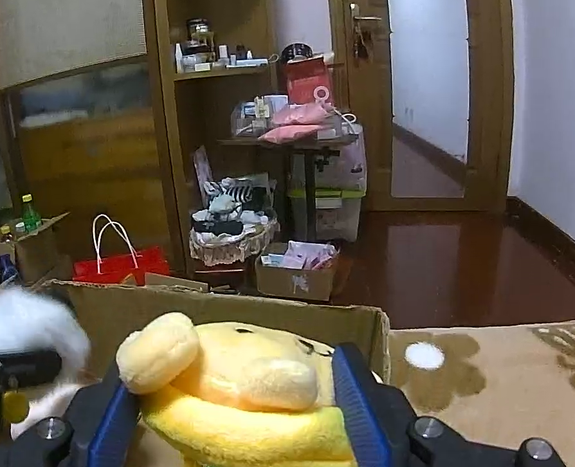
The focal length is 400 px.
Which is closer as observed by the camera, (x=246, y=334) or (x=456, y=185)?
(x=246, y=334)

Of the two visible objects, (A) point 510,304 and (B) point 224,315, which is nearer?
(B) point 224,315

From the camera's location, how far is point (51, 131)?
1.28 m

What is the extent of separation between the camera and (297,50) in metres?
1.53

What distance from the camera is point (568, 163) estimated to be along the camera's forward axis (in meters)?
1.36

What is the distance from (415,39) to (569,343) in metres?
1.69

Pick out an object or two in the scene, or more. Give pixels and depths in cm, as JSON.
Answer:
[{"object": "yellow plush", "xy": [241, 395], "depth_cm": 9.1}]

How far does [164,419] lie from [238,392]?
0.02 meters

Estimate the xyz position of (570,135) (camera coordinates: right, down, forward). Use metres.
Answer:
(1.200, -0.416, 1.325)

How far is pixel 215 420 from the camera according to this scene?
8.8cm

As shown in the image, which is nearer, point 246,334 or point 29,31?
point 246,334

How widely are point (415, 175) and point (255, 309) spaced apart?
5.961 ft

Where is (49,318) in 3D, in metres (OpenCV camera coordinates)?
(-0.113, 0.040, 0.162)

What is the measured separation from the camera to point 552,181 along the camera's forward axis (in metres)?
1.50

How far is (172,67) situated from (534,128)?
64.03 inches

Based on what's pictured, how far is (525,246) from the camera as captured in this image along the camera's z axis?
1596mm

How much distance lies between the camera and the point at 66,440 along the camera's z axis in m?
0.06

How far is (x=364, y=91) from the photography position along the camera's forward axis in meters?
1.70
